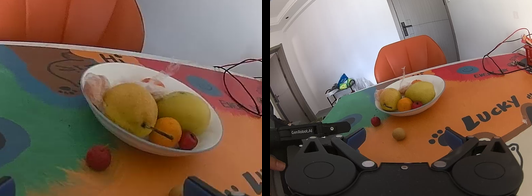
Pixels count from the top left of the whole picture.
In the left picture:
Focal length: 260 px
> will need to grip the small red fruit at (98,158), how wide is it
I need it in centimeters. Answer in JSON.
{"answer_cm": 2.6}
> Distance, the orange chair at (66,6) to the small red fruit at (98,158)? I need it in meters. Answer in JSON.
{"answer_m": 0.613}
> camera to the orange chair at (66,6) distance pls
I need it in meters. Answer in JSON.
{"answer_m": 0.721}
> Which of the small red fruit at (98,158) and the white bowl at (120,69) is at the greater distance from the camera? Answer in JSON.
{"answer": "white bowl"}
